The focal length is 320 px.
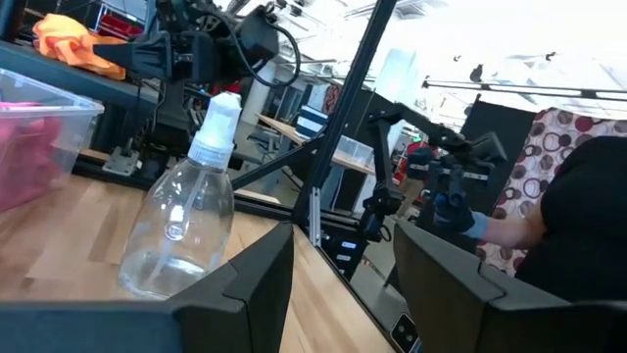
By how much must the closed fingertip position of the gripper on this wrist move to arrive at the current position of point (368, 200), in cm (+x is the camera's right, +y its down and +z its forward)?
(14.4, 4.3, 82.2)

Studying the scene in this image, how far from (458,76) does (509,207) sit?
2.836 metres

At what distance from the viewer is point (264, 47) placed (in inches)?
17.94

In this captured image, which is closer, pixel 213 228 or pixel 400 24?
pixel 213 228

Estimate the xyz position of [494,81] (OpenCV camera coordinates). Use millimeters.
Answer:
(2322, -1272, 4109)

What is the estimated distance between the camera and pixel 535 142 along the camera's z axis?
2023 millimetres

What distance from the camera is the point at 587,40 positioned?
3.539 meters

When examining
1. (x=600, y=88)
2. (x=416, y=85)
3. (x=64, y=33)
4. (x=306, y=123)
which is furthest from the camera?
(x=416, y=85)

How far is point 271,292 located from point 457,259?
0.045 metres

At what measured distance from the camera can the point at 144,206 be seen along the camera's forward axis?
0.246 m

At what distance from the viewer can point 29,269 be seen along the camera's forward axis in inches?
12.95

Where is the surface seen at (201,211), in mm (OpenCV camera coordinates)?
(-90, 25, 248)

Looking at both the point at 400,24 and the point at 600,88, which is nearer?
the point at 600,88

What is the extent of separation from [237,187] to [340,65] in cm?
437.1

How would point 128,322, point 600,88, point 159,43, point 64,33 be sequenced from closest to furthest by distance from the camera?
point 128,322
point 159,43
point 64,33
point 600,88

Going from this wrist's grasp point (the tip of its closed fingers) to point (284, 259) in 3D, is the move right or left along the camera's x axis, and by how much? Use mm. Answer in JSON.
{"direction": "left", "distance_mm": 19}

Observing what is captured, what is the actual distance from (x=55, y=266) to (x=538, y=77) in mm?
4804

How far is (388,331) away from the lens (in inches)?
18.95

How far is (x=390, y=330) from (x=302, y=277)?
168 mm

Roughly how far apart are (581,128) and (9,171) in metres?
2.408

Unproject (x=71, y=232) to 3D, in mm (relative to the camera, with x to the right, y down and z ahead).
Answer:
(-321, 70, 411)

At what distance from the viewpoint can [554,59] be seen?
3.740m

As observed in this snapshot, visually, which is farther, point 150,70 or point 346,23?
point 346,23

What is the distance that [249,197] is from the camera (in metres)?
0.811

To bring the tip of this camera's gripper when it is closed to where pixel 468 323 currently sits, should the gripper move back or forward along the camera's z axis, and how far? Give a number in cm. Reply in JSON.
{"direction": "back", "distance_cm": 4.6}

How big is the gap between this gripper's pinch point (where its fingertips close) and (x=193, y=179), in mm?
179

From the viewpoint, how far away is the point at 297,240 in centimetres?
71.8
